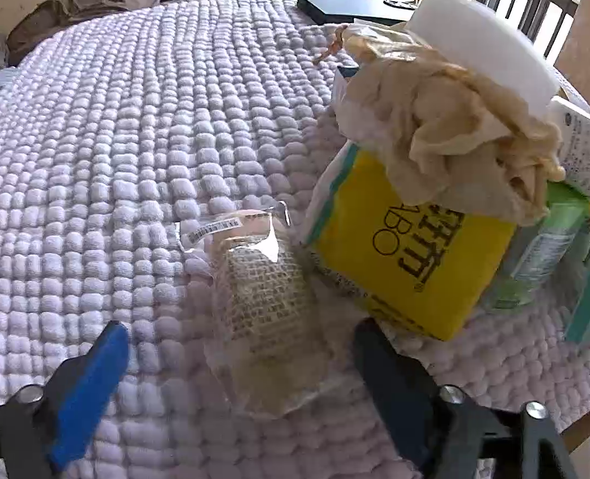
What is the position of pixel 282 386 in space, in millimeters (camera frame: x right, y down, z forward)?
(-3, 45, 95)

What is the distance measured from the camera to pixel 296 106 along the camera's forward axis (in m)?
0.187

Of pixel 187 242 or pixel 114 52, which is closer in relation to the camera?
pixel 187 242

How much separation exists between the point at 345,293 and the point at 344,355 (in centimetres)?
2.4

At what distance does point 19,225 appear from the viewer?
0.402ft

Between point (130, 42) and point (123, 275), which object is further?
point (130, 42)

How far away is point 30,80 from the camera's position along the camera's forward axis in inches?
7.42

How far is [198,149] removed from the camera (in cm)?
15.9

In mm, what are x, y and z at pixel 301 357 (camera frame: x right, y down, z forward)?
(3, 37, 101)

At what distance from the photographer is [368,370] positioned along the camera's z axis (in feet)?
0.318

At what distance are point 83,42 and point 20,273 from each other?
0.237 meters

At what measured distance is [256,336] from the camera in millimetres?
98

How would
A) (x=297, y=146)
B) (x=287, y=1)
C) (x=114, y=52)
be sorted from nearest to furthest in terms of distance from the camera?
(x=297, y=146), (x=114, y=52), (x=287, y=1)

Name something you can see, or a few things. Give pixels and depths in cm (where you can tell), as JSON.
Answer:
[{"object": "lilac quilt", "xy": [111, 192], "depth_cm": 13.8}, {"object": "yellow packet", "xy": [410, 258], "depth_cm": 10.6}, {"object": "clear plastic wrapper", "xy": [263, 317]}]

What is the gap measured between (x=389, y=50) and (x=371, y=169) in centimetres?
4.0

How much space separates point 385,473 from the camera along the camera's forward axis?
3.73 inches

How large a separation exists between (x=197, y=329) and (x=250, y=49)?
20.7cm

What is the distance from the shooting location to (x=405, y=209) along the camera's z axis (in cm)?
10.6
